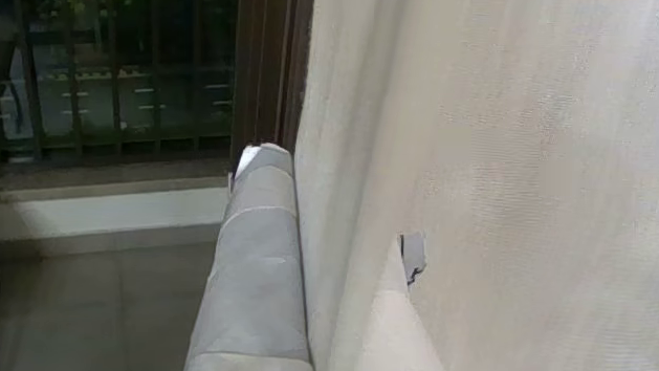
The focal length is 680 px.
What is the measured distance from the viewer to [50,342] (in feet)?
5.546

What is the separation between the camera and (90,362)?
167.1 centimetres

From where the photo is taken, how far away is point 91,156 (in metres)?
1.945

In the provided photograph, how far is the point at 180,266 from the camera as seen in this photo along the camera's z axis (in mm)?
1971

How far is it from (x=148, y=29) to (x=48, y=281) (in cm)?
76.9

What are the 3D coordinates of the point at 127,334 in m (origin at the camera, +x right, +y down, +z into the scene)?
(-0.546, 0.404, 1.759)

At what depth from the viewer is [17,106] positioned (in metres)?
1.807

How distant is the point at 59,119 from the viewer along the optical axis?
1872mm

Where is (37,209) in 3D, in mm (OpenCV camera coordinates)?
(-843, 68, 1858)

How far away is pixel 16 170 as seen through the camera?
1840 millimetres

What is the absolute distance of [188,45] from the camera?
186.8cm

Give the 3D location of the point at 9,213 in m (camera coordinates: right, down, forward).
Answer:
(-0.913, 0.079, 1.831)

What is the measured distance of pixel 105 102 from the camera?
1.888 m

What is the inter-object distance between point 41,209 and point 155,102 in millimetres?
454
